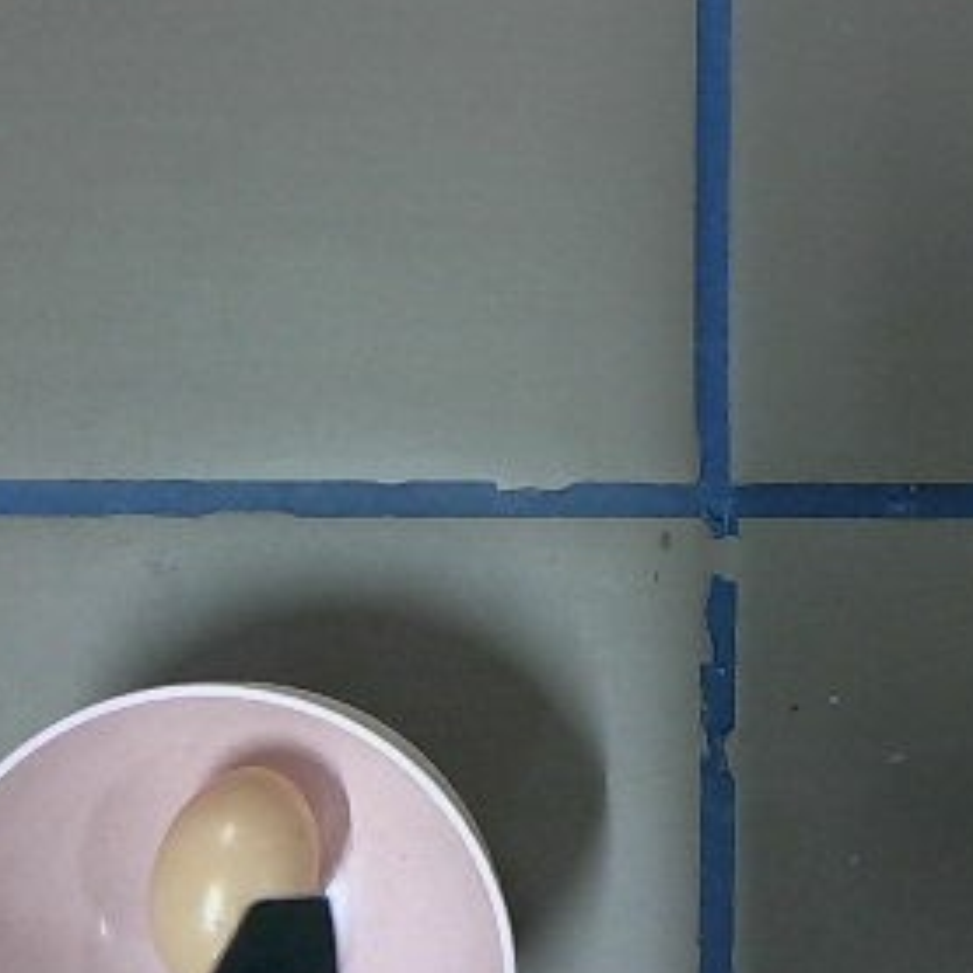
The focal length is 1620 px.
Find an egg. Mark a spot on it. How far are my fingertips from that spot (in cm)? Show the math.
Where the fingertips would meet: pixel (820, 933), depth ≈ 16.0 cm
Egg: pixel (239, 845), depth ≈ 43.2 cm
Ahead = object depth − fingertip depth = 43.2 − 16.0 = 27.2 cm
Right of the fingertips ≈ -13.5 cm
Down from the fingertips ≈ 7.6 cm
Total distance = √(ahead² + right² + down²) = √(27.2² + (-13.5)² + 7.6²) = 31.3 cm
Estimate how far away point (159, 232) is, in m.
0.46
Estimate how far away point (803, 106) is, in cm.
46.3
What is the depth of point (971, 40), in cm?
46.3
